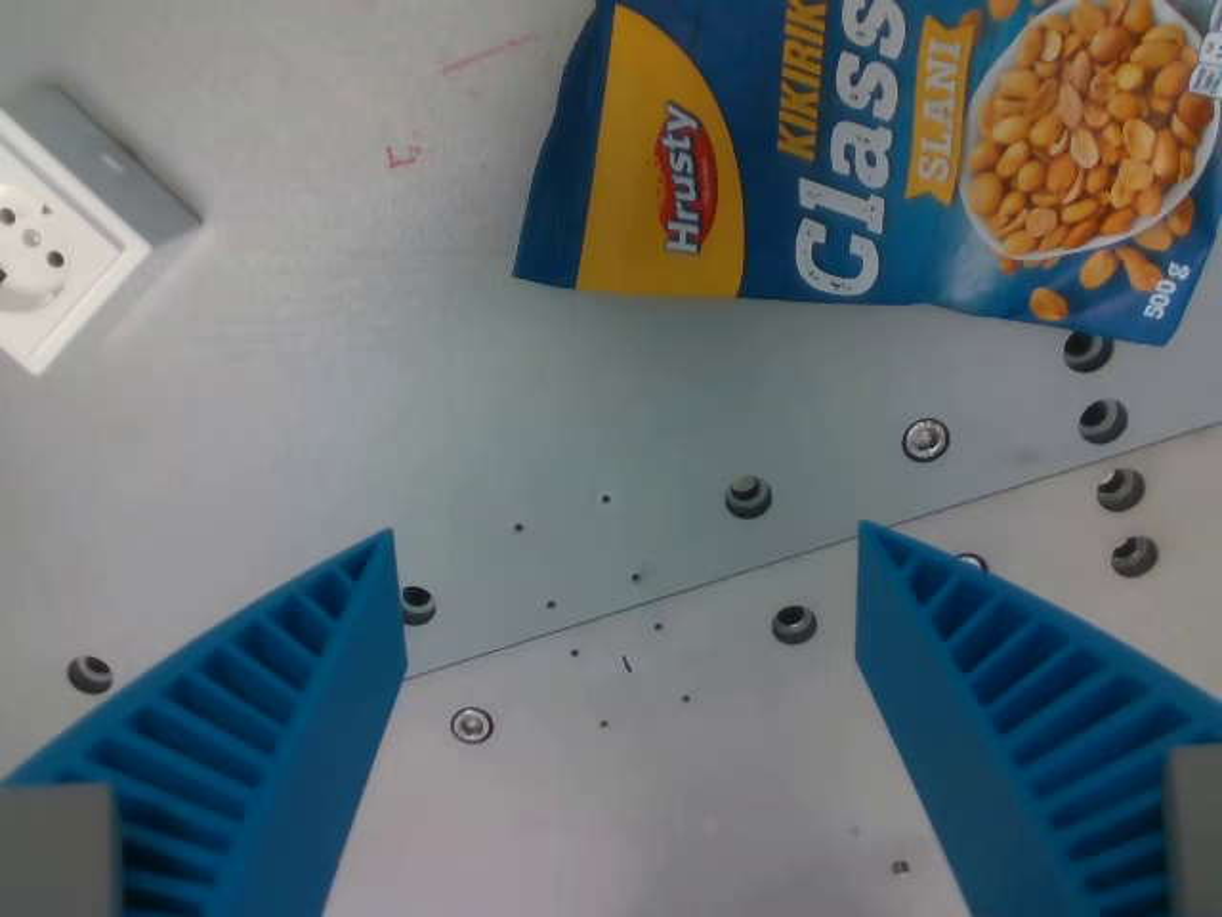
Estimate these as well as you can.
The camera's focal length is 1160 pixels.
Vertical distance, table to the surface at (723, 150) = 3.0 centimeters
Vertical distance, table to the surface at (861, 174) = 2.9 centimeters
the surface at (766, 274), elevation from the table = 3.1 centimeters
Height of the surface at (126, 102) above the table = 0.0 centimeters
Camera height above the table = 41.3 centimeters
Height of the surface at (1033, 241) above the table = 2.1 centimeters
